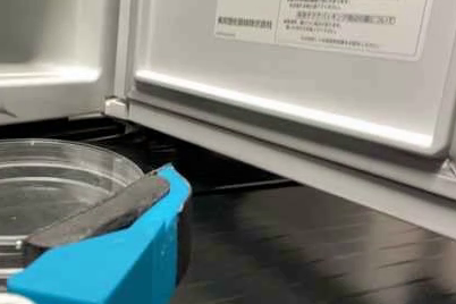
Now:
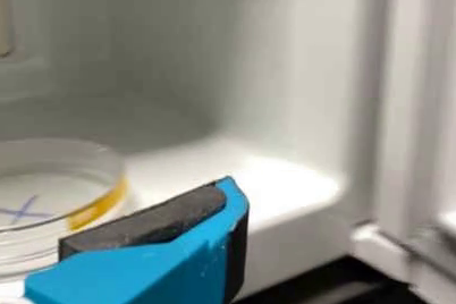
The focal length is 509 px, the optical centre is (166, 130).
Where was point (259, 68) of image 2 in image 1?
[60, 17]
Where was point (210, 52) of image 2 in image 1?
[31, 11]
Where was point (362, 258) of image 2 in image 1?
[108, 114]
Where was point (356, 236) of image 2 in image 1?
[107, 103]
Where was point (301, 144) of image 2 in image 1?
[80, 56]
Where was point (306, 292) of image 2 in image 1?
[80, 128]
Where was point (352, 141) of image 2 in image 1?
[104, 50]
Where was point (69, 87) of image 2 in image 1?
out of view
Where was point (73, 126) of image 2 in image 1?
out of view
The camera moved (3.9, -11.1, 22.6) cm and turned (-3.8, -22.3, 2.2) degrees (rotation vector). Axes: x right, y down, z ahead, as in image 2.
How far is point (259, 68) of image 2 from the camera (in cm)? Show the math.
In image 1: (60, 17)
Lens distortion: small
Without the rotation = (60, 17) rotated by (3.8, 22.3, -2.2) degrees = (256, -18)
Disparity in y = -18 - 68 = -86 px
Pixels from centre = -18 - 130 = -148 px
Depth = (focal length * move down - pixels from centre * move ahead) / disparity = (509 * (-11.1) - (-148) * 22.6) / (-86) = (-5649.9 - (-3344.8)) / (-86) = -2305.1 / (-86) = 26.8 cm
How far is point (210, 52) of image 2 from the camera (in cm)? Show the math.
In image 1: (31, 11)
Lens distortion: small
Without the rotation = (31, 11) rotated by (3.8, 22.3, -2.2) degrees = (227, -20)
Disparity in y = -20 - 52 = -72 px
Pixels from centre = -20 - 130 = -150 px
Depth = (focal length * move down - pixels from centre * move ahead) / disparity = (509 * (-11.1) - (-150) * 22.6) / (-72) = (-5649.9 - (-3390)) / (-72) = -2259.9 / (-72) = 31.4 cm
